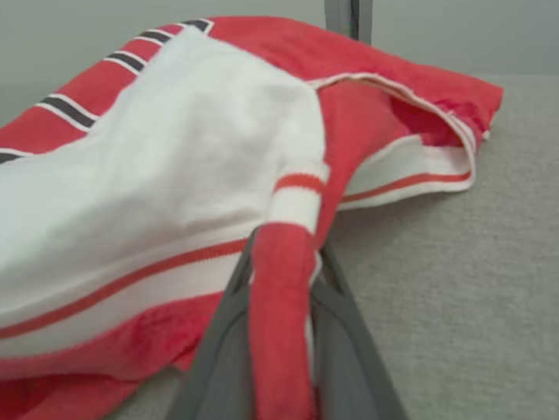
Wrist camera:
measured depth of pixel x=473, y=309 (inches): 5.0
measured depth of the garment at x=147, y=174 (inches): 3.7
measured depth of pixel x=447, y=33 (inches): 19.4
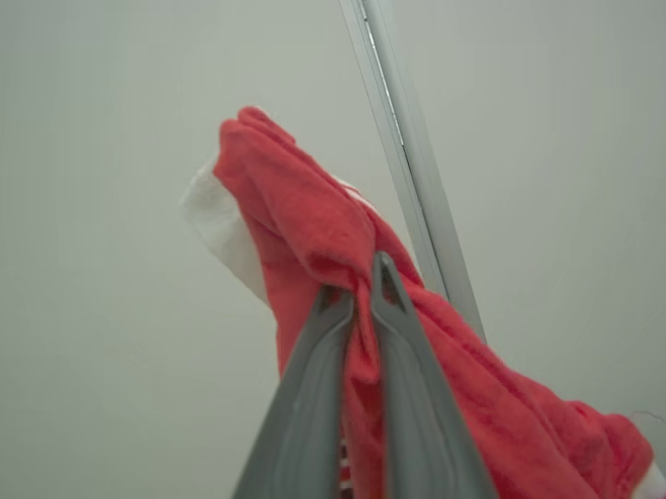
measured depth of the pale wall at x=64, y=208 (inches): 17.4
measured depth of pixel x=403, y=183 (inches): 19.3
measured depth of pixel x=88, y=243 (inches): 17.4
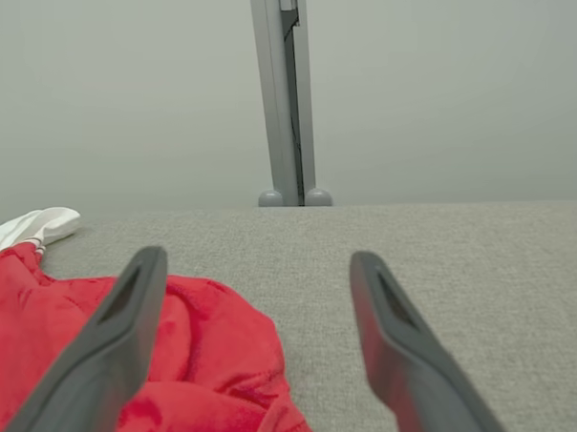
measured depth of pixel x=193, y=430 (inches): 6.1
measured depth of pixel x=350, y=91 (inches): 24.1
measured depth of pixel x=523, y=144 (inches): 24.1
